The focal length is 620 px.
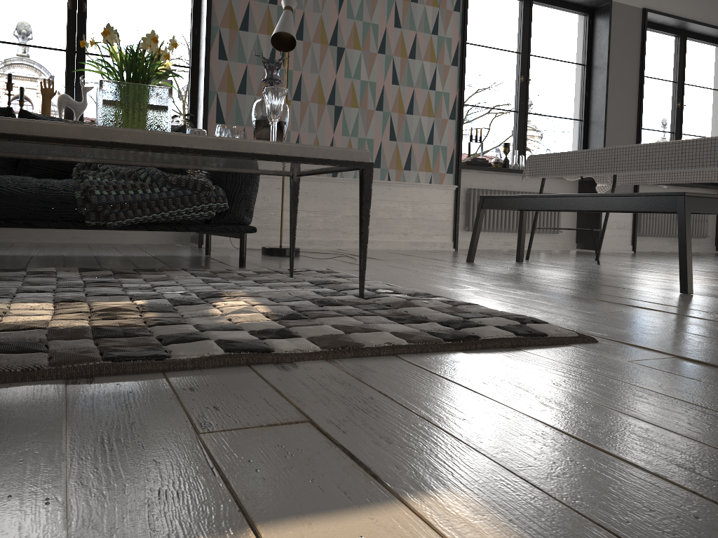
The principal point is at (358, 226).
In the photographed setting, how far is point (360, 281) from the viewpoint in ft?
6.67

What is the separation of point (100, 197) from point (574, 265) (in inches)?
123

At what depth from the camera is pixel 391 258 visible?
433 centimetres

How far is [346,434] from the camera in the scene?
2.72 ft

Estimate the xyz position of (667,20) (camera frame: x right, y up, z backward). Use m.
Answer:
(3.43, 2.29, -6.88)

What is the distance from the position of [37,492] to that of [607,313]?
72.5 inches

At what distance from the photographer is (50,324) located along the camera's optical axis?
1368 mm

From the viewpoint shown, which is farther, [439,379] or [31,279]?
[31,279]

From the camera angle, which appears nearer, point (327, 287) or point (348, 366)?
point (348, 366)

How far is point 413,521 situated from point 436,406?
1.22 ft

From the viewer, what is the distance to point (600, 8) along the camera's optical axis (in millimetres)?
6505

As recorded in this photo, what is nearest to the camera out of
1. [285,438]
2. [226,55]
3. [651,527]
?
[651,527]

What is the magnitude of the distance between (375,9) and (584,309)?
386 centimetres

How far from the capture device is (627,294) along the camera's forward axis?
8.66 feet

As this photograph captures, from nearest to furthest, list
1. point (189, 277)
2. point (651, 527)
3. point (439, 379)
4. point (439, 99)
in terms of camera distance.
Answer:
point (651, 527) → point (439, 379) → point (189, 277) → point (439, 99)

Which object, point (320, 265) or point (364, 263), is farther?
point (320, 265)

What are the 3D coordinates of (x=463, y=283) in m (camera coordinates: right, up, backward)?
(0.48, -0.26, -2.83)

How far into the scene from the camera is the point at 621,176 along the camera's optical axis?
482cm

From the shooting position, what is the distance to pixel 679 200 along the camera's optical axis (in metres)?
2.82

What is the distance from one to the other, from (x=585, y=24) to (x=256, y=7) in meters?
3.69

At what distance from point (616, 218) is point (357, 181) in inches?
121

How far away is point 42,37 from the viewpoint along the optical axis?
1242 inches

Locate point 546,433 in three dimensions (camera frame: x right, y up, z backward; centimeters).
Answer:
(26, -29, -86)
